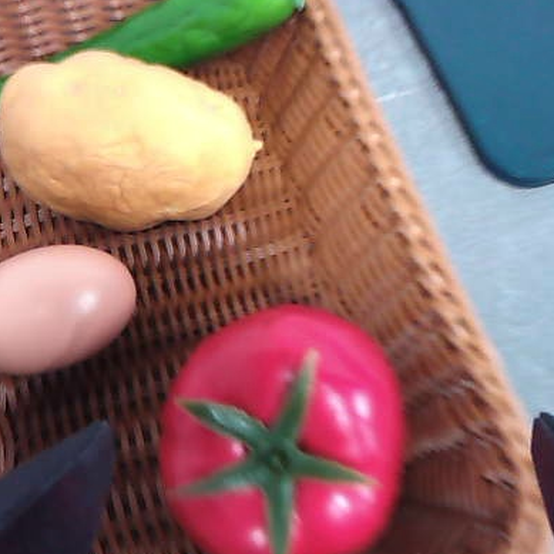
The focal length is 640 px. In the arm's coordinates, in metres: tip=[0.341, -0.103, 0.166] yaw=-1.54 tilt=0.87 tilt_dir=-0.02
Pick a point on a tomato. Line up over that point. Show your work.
Tomato: at (282, 440)
Going straight down, the gripper lands at: (315, 500)
Error right in the image: about -0.010 m
Error up in the image: about 0.014 m
Image right, in the arm's axes = (cos(yaw), sin(yaw)) = (cos(-1.54), sin(-1.54)) = (0.031, -1.000)
Image up, in the arm's axes = (-sin(yaw), cos(yaw)) = (1.000, 0.031)
Move = error right * image right + error up * image up = -0.010 * (0.031, -1.000) + 0.014 * (1.000, 0.031) = (0.014, 0.010) m
New position = tip + move = (0.341, -0.103) + (0.014, 0.010) = (0.355, -0.093) m
Distance to move = sqrt(0.014^2 + 0.010^2) = 0.017 m
Lined up already (within 0.02 m)? 0.017 < 0.02, so yes
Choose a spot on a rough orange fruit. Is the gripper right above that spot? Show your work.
Rough orange fruit: at (126, 140)
Going straight down, the gripper lands at: (315, 500)
Error right in the image: about -0.068 m
Error up in the image: about 0.122 m
Image right, in the arm's axes = (cos(yaw), sin(yaw)) = (cos(-1.54), sin(-1.54)) = (0.031, -1.000)
Image up, in the arm's axes = (-sin(yaw), cos(yaw)) = (1.000, 0.031)
Move = error right * image right + error up * image up = -0.068 * (0.031, -1.000) + 0.122 * (1.000, 0.031) = (0.120, 0.072) m
New position = tip + move = (0.341, -0.103) + (0.120, 0.072) = (0.461, -0.031) m
Distance to move = sqrt(0.120^2 + 0.072^2) = 0.140 m
Lined up (within 0.02 m)? 0.140 >= 0.02, so no
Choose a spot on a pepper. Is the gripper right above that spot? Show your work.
Pepper: at (173, 24)
Going straight down, the gripper lands at: (315, 500)
Error right in the image: about -0.061 m
Error up in the image: about 0.194 m
Image right, in the arm's axes = (cos(yaw), sin(yaw)) = (cos(-1.54), sin(-1.54)) = (0.031, -1.000)
Image up, in the arm's axes = (-sin(yaw), cos(yaw)) = (1.000, 0.031)
Move = error right * image right + error up * image up = -0.061 * (0.031, -1.000) + 0.194 * (1.000, 0.031) = (0.192, 0.067) m
New position = tip + move = (0.341, -0.103) + (0.192, 0.067) = (0.533, -0.036) m
Distance to move = sqrt(0.192^2 + 0.067^2) = 0.203 m
Lined up (within 0.02 m)? 0.203 >= 0.02, so no
